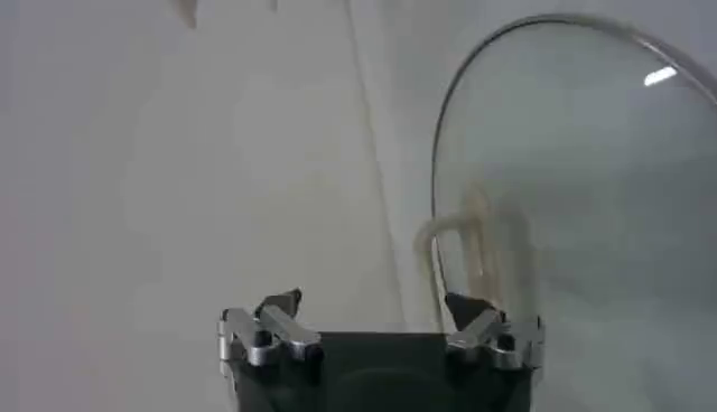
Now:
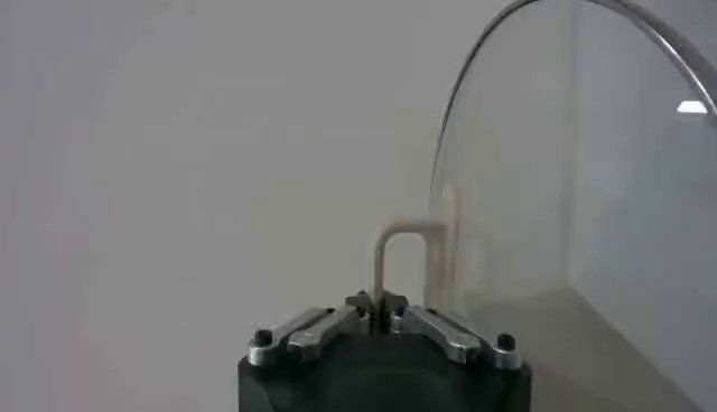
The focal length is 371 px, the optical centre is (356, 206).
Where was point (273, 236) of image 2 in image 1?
[93, 339]
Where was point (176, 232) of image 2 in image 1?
out of view
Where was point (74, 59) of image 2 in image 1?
out of view
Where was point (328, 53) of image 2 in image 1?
[139, 146]
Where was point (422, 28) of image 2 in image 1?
[227, 120]
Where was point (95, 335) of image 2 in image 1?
out of view
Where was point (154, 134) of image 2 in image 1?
out of view
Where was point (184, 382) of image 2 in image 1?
out of view
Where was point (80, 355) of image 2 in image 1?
out of view
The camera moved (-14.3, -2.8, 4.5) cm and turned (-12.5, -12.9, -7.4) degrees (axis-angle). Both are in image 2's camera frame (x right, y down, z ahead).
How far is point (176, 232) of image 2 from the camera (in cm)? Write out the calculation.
Same point in image 1: out of view, so can't triangulate
Depth ~ 62.8 cm
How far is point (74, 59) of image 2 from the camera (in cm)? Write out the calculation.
Same point in image 1: out of view, so can't triangulate
Depth ~ 57.9 cm
